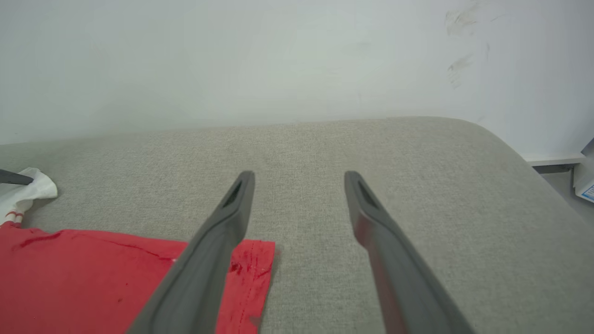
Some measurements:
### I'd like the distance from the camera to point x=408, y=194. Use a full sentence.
From the viewpoint of this photo, point x=408, y=194 is 241 millimetres away.

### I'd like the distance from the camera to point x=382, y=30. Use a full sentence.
From the viewpoint of this photo, point x=382, y=30 is 424 millimetres away.

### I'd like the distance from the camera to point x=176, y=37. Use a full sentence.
From the viewpoint of this photo, point x=176, y=37 is 430 millimetres away.

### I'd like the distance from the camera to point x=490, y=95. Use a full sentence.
From the viewpoint of this photo, point x=490, y=95 is 508 millimetres away.

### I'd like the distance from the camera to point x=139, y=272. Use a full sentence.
From the viewpoint of this photo, point x=139, y=272 is 189 millimetres away.

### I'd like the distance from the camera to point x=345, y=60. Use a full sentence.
From the viewpoint of this photo, point x=345, y=60 is 460 millimetres away.

